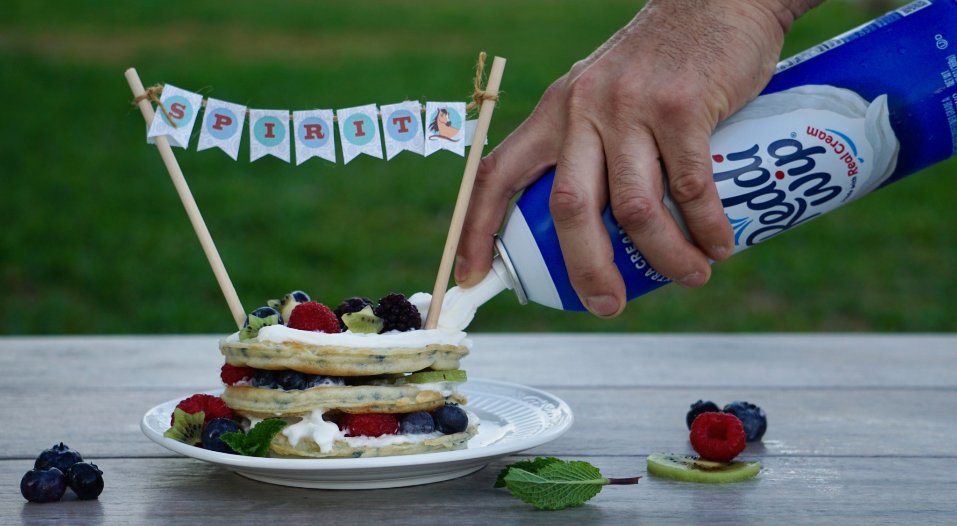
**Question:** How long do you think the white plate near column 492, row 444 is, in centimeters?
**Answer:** About 17.1cm.

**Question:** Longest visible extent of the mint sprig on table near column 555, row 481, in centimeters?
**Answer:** About 5.5cm.

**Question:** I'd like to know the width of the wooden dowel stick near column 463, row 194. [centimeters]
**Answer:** About 0.5cm.

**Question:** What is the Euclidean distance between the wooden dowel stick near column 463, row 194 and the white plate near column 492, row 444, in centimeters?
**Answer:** About 10.8cm.

